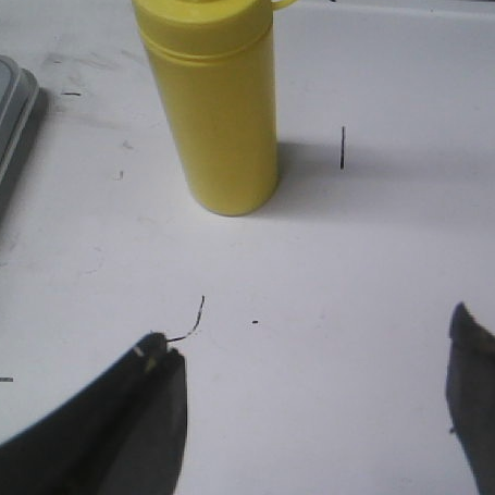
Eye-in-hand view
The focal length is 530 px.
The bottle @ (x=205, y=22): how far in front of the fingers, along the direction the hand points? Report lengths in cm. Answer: around 13.8 cm
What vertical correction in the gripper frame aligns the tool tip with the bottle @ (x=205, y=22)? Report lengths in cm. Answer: 7.0 cm up
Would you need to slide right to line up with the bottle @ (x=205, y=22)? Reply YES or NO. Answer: NO
